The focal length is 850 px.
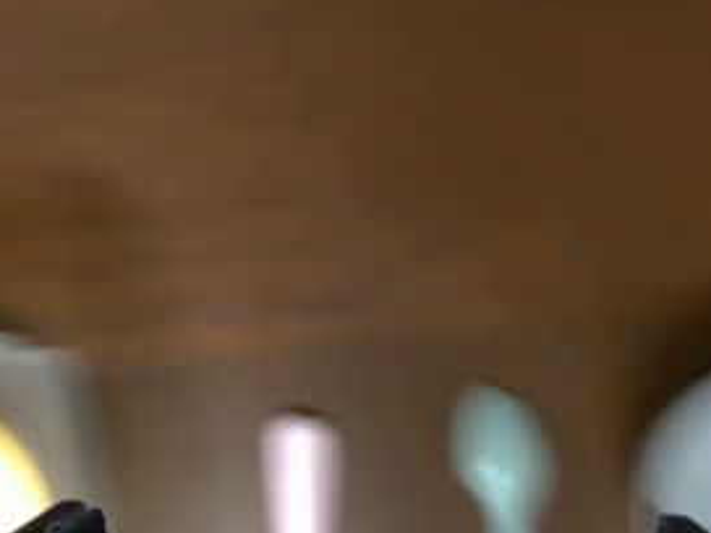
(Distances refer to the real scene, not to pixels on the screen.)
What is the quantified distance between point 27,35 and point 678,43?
0.296 meters

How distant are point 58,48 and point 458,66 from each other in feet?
0.592

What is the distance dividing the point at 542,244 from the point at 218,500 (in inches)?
7.32

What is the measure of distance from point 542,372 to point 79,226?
21.8 cm

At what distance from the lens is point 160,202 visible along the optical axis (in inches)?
15.03

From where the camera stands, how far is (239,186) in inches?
15.06

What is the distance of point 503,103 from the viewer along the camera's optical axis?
38.6cm

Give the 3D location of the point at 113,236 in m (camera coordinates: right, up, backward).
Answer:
(-0.108, 0.013, -0.381)

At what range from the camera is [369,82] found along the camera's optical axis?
1.262ft

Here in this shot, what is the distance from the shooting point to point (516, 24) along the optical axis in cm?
38.7

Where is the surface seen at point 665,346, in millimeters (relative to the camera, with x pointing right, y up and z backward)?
(142, -36, -385)

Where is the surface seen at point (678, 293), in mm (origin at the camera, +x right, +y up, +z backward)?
(148, -13, -386)

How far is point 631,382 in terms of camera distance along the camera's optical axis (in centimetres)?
38.5

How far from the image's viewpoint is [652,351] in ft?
1.264

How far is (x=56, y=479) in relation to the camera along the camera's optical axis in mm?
378

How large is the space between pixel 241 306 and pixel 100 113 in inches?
4.23

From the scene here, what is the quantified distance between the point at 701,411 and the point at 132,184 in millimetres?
278

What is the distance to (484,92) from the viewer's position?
1.266ft
